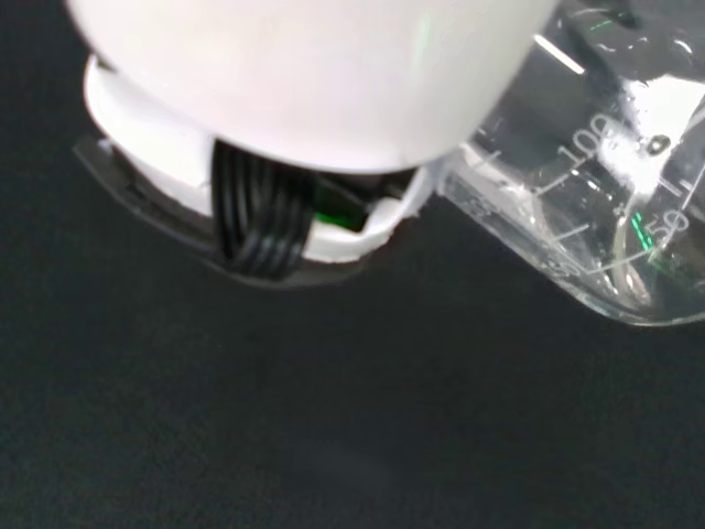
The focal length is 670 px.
how far away is the spot at x=269, y=339 from the camera in this shot
In meters, please. Leave out the unit.

0.237

is the camera less than 0.1m away from the spot at x=301, y=439
Yes or no?

no

Depth to the spot at x=151, y=410, please. In meters, please. Leave out the unit.

0.230

In three-dimensional space, how far apart are the spot at x=472, y=436 and the spot at x=393, y=364, in meters? Leave out the unit.

0.036

distance the spot at x=301, y=439 and the spot at x=269, y=339
In meters, please. Leave out the unit.

0.036

Quick one: depth of the spot at x=472, y=436, in meters? Leave out the unit.

0.230

What's the distance to the spot at x=337, y=459 from the camera position, in meters? Leave out the unit.

0.227

How far into the scene is the spot at x=393, y=364, counting from the camera, in meters? Leave out the unit.

0.236

